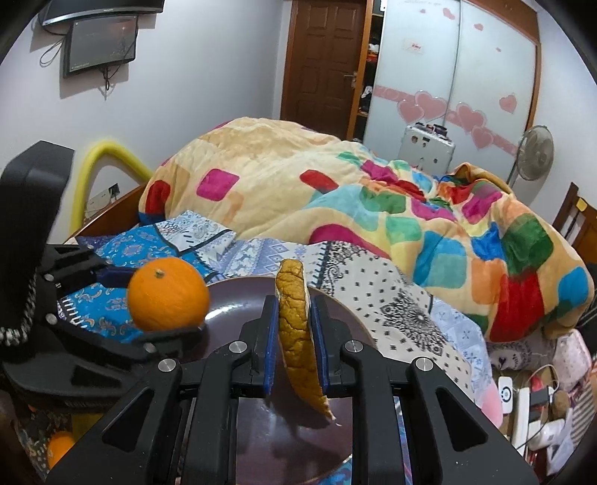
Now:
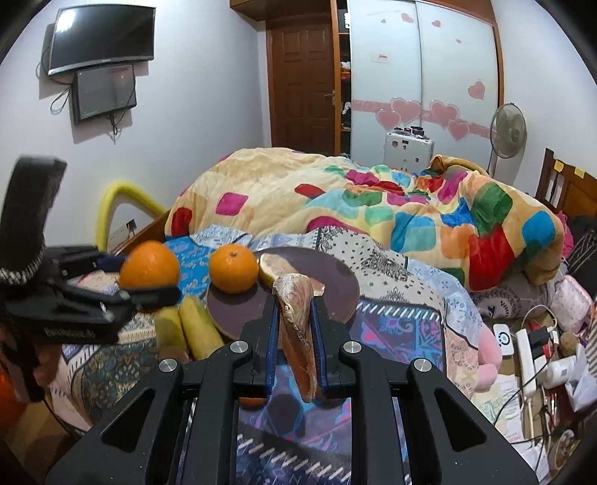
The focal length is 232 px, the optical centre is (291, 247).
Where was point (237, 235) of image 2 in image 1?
[215, 231]
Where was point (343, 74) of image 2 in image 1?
[369, 56]
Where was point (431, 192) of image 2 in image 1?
[454, 204]
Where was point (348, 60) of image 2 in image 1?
[377, 43]
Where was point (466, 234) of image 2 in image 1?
[498, 273]
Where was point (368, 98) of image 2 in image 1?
[392, 85]
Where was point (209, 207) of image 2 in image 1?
[190, 184]
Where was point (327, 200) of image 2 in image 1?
[341, 199]
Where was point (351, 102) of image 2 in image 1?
[373, 87]
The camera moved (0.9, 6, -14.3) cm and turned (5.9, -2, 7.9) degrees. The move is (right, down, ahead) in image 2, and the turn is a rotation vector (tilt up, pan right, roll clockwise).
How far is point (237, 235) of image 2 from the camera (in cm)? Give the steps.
Same point in image 1: (215, 231)
Lens distortion: small
Corrected for the turn = (215, 231) rotated by (-5.9, 2, -7.9) degrees = (224, 265)
Shift in y = 265 - 235 = 30 px
Pixels from centre = 265 - 247 = 18 px
Depth = (focal length * move down - pixels from centre * move ahead) / shift = (232 * 6 - 18 * (-14.3)) / 30 = (1392 - (-257.4)) / 30 = 1649.4 / 30 = 55.0 cm
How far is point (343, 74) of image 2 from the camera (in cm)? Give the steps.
Same point in image 1: (369, 56)
Lens distortion: too large to triangulate
Depth by eye ~ 155.3 cm
